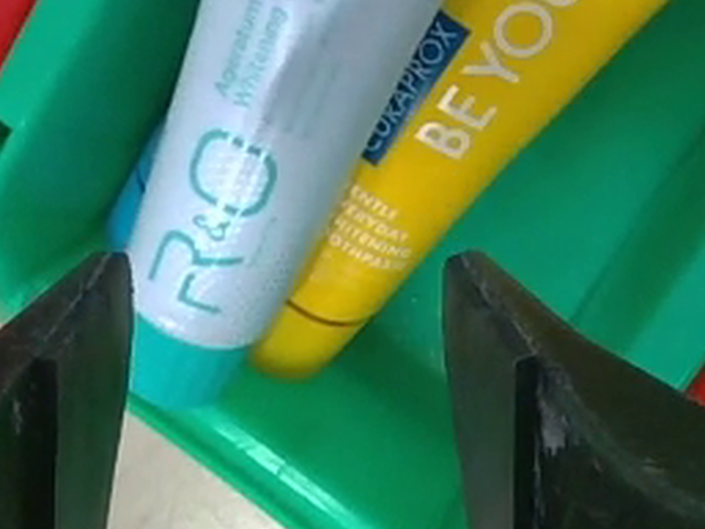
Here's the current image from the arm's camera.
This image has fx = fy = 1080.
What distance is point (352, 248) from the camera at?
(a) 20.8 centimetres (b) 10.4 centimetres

(a) 20.8 centimetres

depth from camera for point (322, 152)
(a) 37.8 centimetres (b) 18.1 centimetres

(b) 18.1 centimetres

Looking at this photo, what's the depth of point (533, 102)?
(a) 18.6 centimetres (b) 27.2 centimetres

(a) 18.6 centimetres

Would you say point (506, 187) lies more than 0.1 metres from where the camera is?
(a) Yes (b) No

(a) Yes

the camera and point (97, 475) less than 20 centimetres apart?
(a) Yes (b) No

(a) Yes

